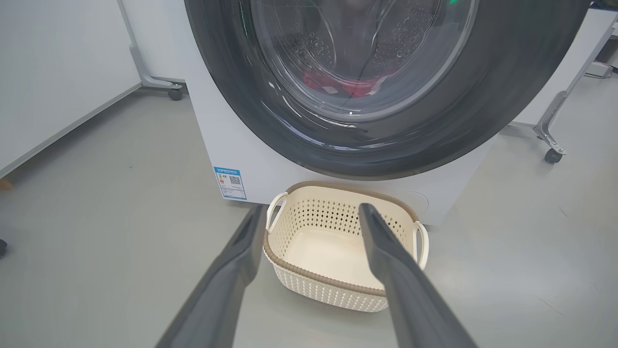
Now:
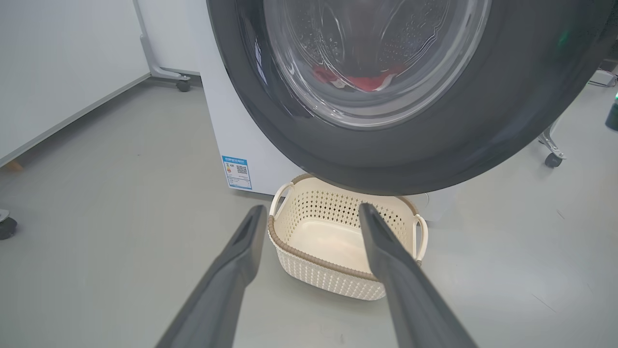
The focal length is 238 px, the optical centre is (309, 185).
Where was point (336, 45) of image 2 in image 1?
[326, 48]
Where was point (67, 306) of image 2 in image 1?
[57, 329]
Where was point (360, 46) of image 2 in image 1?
[352, 48]
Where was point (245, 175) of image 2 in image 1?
[238, 186]
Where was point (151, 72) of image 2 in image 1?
[143, 82]
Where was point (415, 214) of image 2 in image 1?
[414, 221]
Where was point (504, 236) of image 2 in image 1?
[508, 238]
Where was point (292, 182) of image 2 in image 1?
[287, 192]
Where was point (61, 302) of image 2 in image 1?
[50, 325]
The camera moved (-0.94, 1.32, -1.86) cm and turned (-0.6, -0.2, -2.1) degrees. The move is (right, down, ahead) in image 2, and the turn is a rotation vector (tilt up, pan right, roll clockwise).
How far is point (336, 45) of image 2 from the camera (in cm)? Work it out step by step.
Same point in image 1: (326, 48)
Lens distortion: small
Without the rotation = (326, 48) rotated by (0.6, 0.2, 2.1) degrees = (332, 45)
Parallax in x = 332 - 336 = -4 px, too small to triangulate
Depth by eye: about 44.0 cm
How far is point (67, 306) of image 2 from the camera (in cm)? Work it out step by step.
Same point in image 1: (57, 329)
Lens distortion: too large to triangulate
Depth by eye: about 42.9 cm
